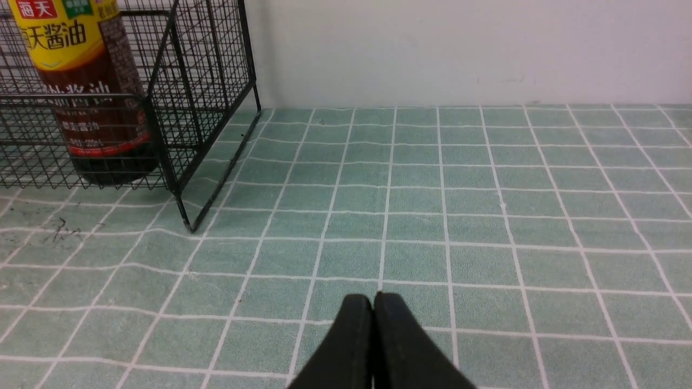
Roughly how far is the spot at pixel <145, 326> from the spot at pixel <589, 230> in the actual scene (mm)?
329 millimetres

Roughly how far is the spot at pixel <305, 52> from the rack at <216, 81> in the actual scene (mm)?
109 millimetres

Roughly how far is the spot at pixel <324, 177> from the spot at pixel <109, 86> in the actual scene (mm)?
197 millimetres

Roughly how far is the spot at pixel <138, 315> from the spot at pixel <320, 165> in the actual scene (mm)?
223 millimetres

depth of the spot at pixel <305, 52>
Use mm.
565 millimetres

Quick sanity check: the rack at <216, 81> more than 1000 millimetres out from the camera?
no

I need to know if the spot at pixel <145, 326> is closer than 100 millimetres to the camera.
no

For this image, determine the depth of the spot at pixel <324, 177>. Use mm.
470 millimetres

